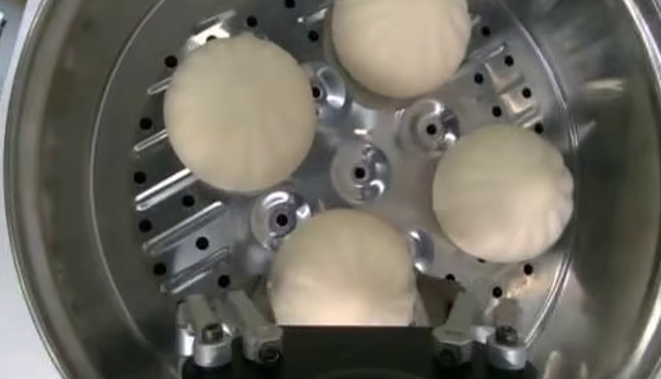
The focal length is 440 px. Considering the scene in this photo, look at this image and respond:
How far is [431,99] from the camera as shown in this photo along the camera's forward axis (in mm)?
249

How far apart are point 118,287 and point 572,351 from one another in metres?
0.22

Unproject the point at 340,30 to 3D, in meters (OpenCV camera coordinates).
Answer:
(0.005, -0.080, 0.220)

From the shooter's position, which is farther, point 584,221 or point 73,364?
point 584,221

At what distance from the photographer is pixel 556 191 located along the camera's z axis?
0.21 meters

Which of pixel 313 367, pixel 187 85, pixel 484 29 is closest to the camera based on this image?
pixel 313 367

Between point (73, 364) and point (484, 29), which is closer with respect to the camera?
point (73, 364)

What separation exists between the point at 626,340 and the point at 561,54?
0.484ft

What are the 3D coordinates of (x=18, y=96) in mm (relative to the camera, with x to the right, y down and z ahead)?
(-111, -33, 154)

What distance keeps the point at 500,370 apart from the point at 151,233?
0.17 m

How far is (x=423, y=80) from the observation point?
8.90 inches

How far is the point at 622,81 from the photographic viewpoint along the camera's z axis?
0.717ft

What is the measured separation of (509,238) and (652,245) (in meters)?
0.06

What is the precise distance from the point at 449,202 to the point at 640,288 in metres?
0.09

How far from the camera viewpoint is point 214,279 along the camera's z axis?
23.9 centimetres

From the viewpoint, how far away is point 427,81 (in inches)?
8.97

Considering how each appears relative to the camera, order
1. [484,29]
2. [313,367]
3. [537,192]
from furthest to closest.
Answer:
[484,29]
[537,192]
[313,367]

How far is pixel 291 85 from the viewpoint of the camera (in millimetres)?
199

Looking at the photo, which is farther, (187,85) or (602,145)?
(602,145)

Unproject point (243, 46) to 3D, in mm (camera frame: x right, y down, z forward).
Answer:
(-39, -63, 194)

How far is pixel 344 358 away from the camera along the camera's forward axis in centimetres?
14.4

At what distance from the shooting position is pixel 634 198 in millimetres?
212

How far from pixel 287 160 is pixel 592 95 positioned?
0.540 ft
